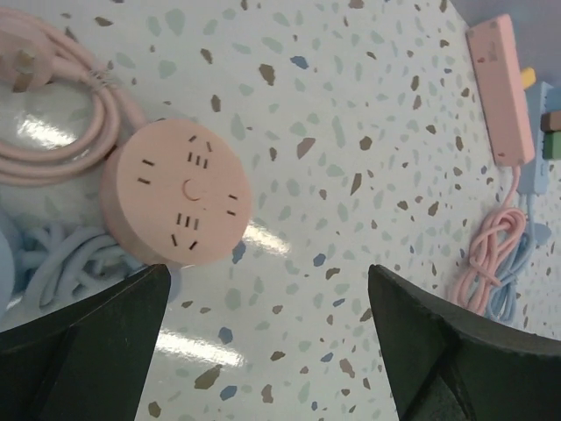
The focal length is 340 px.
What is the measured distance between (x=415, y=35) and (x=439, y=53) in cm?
4.9

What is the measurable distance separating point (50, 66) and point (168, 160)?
0.09 metres

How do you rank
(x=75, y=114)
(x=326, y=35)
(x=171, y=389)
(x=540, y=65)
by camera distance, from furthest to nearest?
1. (x=540, y=65)
2. (x=326, y=35)
3. (x=171, y=389)
4. (x=75, y=114)

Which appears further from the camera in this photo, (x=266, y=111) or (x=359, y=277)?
(x=359, y=277)

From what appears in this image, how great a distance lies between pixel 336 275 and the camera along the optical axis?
35.5 centimetres

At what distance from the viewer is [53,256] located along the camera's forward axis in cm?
19.0

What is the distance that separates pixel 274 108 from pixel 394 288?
233mm

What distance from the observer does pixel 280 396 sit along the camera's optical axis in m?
0.32

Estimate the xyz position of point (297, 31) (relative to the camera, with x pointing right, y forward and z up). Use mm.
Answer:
(11, 318, 171)

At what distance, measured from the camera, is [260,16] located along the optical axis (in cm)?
29.8

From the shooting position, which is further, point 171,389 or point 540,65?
point 540,65

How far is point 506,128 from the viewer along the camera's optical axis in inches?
18.68

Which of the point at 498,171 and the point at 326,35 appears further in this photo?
the point at 498,171

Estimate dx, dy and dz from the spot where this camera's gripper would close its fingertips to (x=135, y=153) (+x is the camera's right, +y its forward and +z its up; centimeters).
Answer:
(-8.3, 5.7, 6.1)

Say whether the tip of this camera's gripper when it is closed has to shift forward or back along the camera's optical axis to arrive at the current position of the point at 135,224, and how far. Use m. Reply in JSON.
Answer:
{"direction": "forward", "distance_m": 0.049}

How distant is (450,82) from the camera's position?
17.45 inches

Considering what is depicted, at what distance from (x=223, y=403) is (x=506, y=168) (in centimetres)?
51.7

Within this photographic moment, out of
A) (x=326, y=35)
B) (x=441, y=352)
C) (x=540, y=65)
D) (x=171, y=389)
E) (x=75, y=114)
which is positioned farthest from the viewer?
(x=540, y=65)

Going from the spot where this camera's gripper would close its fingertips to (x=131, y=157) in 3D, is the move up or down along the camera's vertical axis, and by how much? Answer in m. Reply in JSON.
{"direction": "up", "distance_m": 0.058}

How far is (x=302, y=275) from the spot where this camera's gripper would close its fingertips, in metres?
0.19

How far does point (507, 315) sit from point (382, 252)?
0.799 feet

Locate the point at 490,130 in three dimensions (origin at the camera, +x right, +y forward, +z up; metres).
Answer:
(0.296, 0.490, 0.120)

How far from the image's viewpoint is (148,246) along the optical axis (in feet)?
0.66

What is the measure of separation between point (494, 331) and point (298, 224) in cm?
25.3

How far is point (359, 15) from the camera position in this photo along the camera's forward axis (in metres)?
0.36

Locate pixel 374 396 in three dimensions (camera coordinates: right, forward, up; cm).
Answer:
(10.3, 39.3, -21.3)

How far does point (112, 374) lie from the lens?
0.322ft
